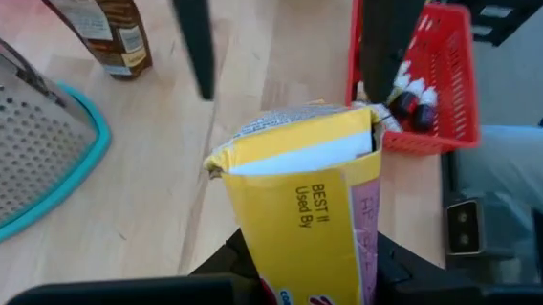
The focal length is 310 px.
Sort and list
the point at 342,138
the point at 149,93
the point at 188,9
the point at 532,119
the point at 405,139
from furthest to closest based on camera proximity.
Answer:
1. the point at 532,119
2. the point at 149,93
3. the point at 405,139
4. the point at 188,9
5. the point at 342,138

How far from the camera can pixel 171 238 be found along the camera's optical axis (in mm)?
270

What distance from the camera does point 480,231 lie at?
228 mm

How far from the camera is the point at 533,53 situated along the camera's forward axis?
1290 mm

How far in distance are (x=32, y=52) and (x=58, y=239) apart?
21.5 centimetres

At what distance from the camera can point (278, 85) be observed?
33.1 cm

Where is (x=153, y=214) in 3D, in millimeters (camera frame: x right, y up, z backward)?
(-106, -56, -277)

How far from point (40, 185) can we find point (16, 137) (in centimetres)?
5.6

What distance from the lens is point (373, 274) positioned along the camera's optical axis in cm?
6.1

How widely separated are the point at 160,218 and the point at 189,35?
221 mm

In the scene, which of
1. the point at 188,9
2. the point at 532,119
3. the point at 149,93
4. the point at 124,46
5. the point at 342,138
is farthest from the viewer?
the point at 532,119

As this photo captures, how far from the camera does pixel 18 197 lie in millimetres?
251

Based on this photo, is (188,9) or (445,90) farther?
(445,90)

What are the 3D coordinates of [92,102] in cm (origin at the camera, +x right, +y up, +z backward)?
(-18.3, 5.1, -31.7)

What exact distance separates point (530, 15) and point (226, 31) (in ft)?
1.679

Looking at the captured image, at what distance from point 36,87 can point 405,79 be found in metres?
0.322

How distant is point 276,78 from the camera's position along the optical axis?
334 millimetres

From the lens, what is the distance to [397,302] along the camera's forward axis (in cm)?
5.4

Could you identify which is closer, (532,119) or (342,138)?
(342,138)

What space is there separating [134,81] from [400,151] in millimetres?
282

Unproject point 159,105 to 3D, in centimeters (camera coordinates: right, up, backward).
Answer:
(-11.5, 4.8, -31.9)

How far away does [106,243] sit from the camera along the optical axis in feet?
0.876

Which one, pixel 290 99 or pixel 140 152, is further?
pixel 290 99
